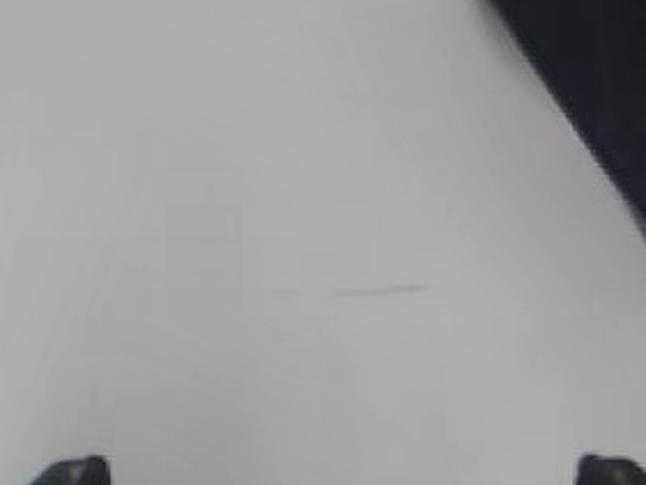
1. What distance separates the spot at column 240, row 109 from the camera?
approx. 53 cm
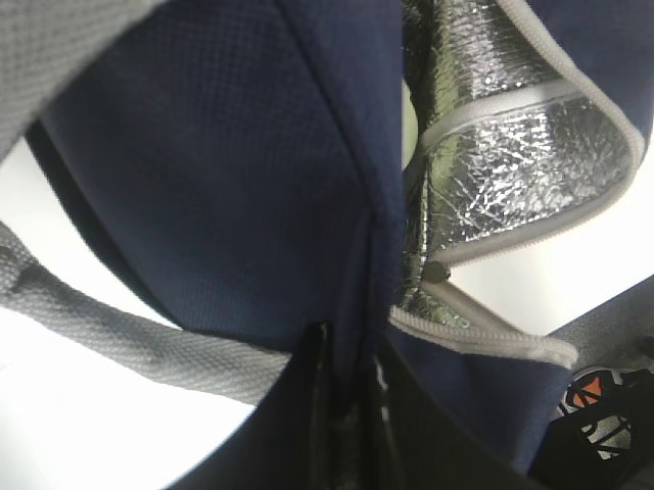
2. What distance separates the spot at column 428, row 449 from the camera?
approx. 7 cm
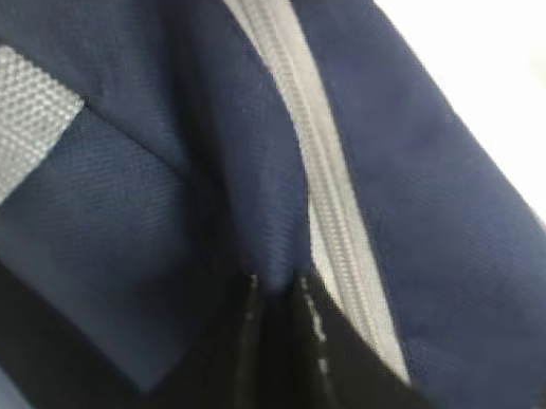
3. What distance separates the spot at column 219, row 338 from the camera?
approx. 9 cm
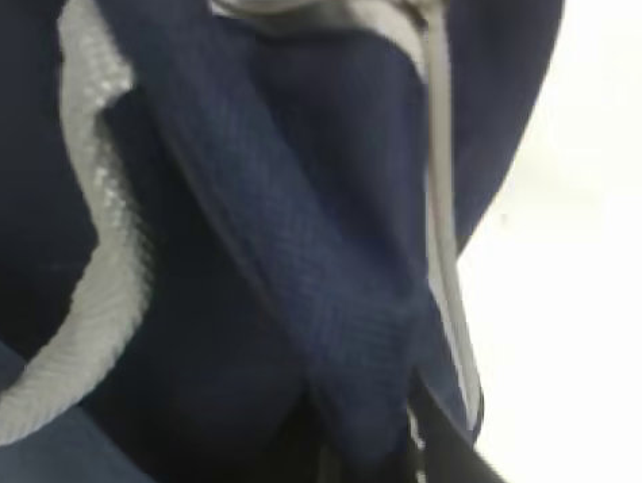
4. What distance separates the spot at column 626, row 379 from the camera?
approx. 35 cm
